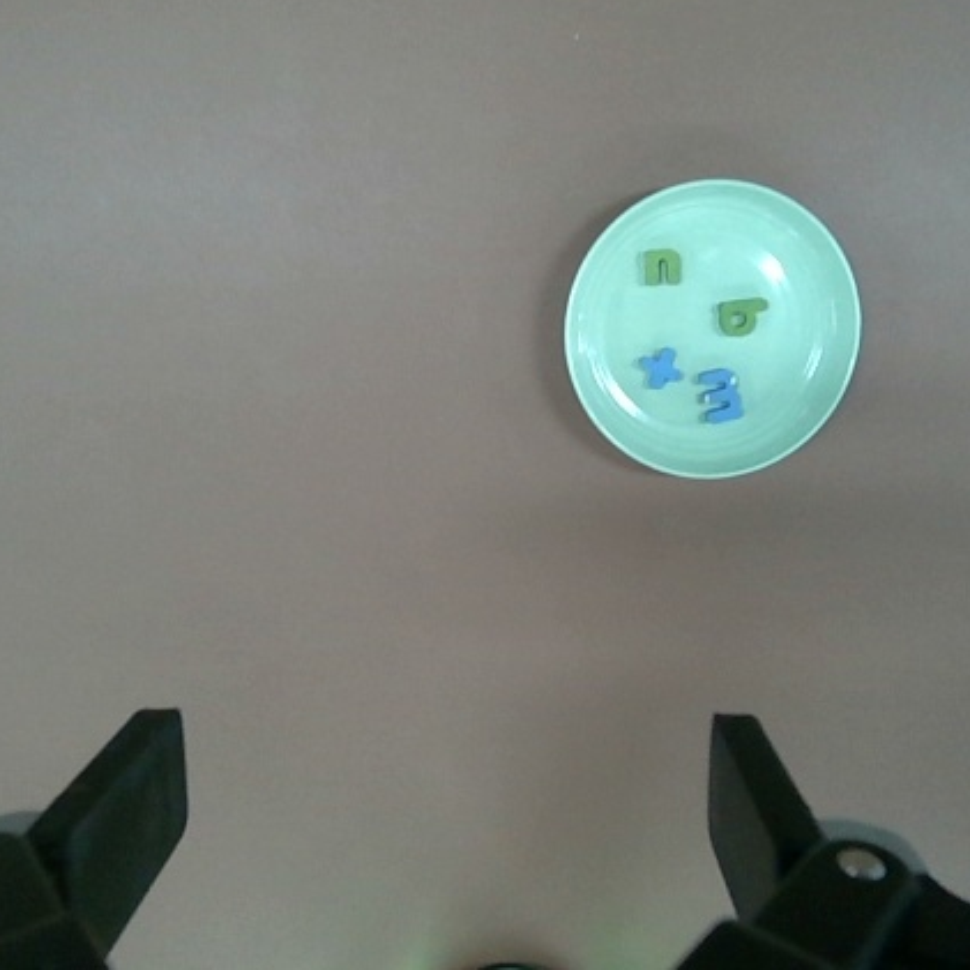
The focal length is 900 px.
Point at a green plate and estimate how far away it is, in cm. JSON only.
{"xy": [713, 307], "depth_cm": 61.7}
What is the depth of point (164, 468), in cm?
63.3
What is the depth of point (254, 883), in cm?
69.0
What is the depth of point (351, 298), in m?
0.616
